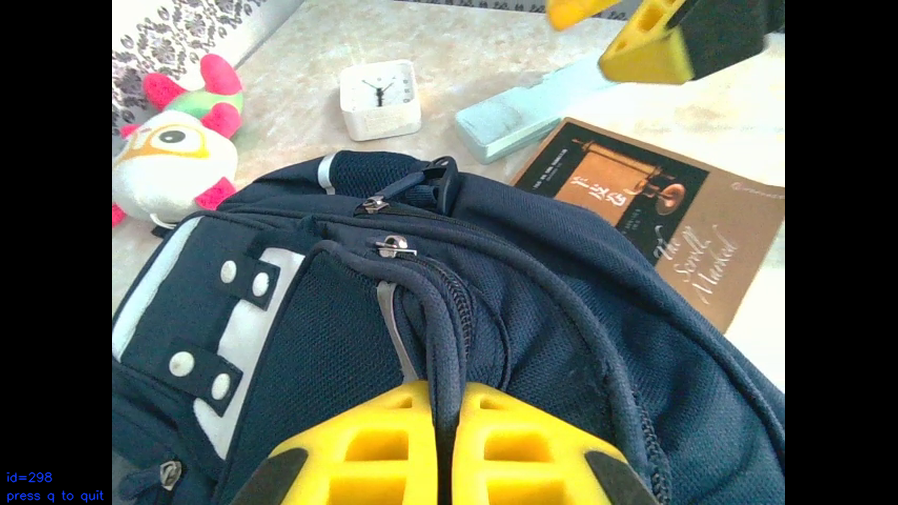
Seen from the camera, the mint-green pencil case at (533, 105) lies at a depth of 17.2 inches.
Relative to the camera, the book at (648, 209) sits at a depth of 14.0 inches.
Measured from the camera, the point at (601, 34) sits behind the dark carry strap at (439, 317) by 17.0 inches.
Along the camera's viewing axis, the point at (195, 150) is 15.4 inches out.
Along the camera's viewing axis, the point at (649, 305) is 5.8 inches out.
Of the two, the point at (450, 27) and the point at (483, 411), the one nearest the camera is the point at (483, 411).
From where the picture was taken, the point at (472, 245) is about 5.8 inches away.
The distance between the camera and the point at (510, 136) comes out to 16.5 inches.
